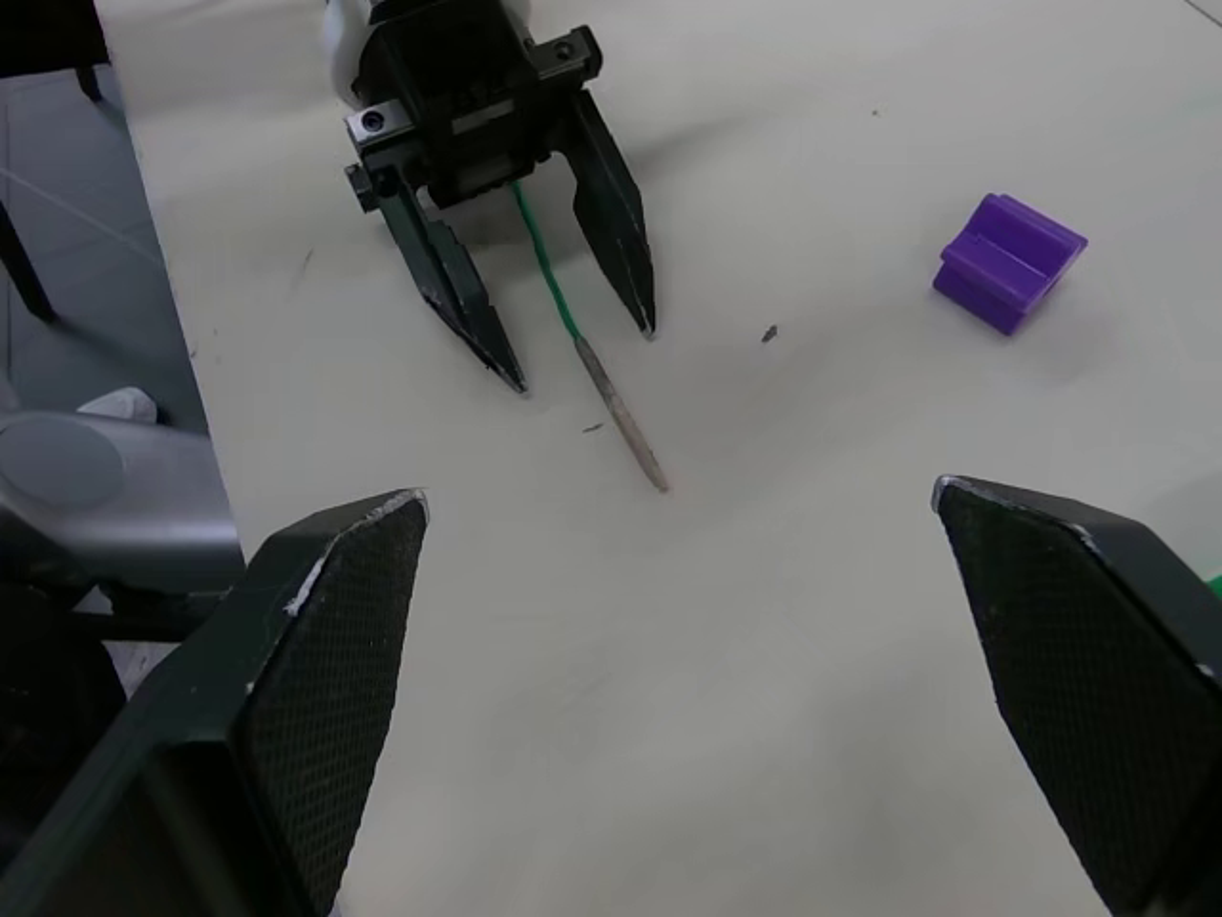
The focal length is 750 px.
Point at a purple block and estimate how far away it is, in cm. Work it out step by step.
Location: (1012, 253)
Endpoints: (966, 229), (1047, 292)
Apparent size = √((1047 − 966)² + (292 − 229)²) = 103 px
Real size ≈ 3.0 cm
Depth = focal length × real size / apparent size = 750 × 3.0 / 103 = 21.8 cm
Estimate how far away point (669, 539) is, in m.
0.197
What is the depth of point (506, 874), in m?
0.146
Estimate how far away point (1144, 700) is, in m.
0.063
